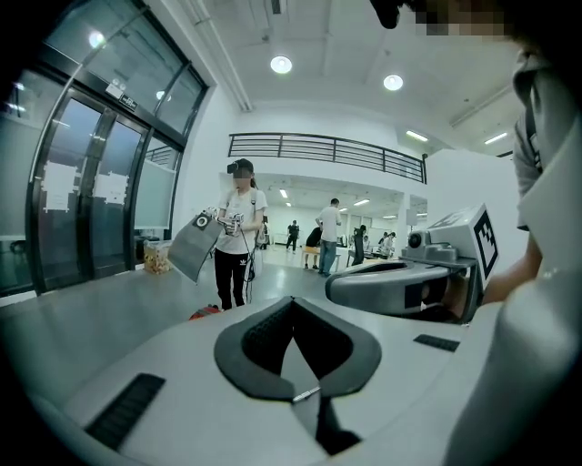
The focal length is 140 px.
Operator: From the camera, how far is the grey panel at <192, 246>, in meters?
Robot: 0.69
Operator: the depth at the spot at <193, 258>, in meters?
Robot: 0.67
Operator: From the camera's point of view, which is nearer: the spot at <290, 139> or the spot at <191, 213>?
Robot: spot at <191, 213>
